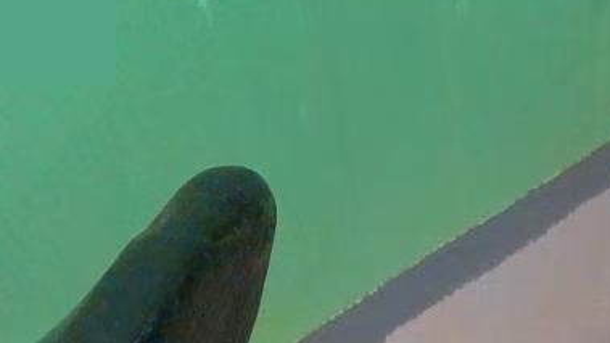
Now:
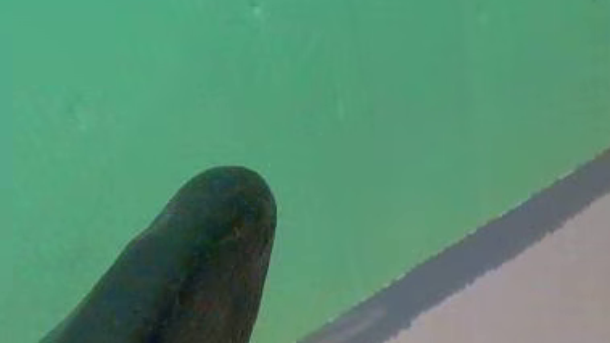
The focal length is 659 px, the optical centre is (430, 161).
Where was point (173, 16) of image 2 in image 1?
[102, 11]
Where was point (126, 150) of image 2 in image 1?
[50, 166]
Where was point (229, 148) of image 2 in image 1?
[175, 161]
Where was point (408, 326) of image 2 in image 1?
[383, 341]
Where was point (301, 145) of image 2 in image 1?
[259, 155]
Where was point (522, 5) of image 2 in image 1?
out of view
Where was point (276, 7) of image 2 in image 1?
[226, 0]
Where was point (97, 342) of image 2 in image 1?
on the gripper
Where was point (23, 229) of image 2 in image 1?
out of view
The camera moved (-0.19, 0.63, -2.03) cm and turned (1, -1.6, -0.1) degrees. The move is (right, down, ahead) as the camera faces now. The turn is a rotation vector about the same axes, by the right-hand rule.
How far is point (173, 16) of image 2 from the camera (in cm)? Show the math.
Match in image 1: (102, 11)
Lens distortion: small
Corrected for the turn = (102, 11) rotated by (-1, 1.6, 0.1) degrees = (126, 24)
Shift in x = 126 - 173 = -47 px
Pixels from centre = 126 - 430 = -304 px
Depth = (focal length * move right - pixels from centre * move ahead) / shift = (659 * (-0.19) - (-304) * (-2.03)) / (-47) = (-125.21 - 617.12) / (-47) = -742.33 / (-47) = 15.8 cm
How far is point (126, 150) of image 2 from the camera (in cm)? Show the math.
Match in image 1: (50, 166)
Lens distortion: small
Corrected for the turn = (50, 166) rotated by (-1, 1.6, 0.1) degrees = (74, 177)
Shift in x = 74 - 126 = -52 px
Pixels from centre = 74 - 430 = -356 px
Depth = (focal length * move right - pixels from centre * move ahead) / shift = (659 * (-0.19) - (-356) * (-2.03)) / (-52) = (-125.21 - 722.68) / (-52) = -847.89 / (-52) = 16.3 cm
